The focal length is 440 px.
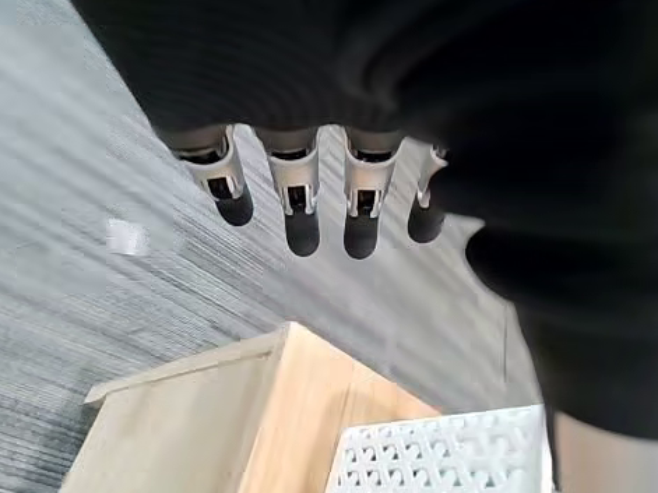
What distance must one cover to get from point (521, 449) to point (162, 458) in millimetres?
247

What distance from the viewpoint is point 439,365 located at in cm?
100.7

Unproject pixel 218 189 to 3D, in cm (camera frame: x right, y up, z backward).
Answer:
(-3.2, 1.7, -13.2)

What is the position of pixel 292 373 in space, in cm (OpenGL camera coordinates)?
(-2.2, -7.8, -26.1)

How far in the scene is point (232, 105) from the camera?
0.076 metres

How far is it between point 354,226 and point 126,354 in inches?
19.09

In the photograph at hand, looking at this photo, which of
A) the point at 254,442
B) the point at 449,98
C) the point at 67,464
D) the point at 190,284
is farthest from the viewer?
the point at 190,284

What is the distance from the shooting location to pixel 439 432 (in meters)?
0.219

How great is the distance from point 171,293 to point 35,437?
0.747 ft

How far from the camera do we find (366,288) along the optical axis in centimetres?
88.7

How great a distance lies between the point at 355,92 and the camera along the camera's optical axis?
70 mm

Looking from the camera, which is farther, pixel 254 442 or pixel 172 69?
pixel 254 442

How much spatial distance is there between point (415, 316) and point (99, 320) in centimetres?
66.1

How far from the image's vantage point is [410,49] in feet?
0.192

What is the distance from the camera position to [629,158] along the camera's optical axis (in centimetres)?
5.1

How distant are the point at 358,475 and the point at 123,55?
0.229m

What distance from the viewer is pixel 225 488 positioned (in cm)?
23.4

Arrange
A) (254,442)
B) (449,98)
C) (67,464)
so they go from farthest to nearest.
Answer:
(67,464)
(254,442)
(449,98)

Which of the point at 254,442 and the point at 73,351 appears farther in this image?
the point at 73,351

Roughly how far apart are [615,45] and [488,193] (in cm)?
2.2

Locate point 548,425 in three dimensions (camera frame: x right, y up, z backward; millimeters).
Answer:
(41, -34, -78)

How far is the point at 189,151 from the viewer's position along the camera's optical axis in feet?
0.342

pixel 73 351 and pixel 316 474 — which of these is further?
pixel 73 351
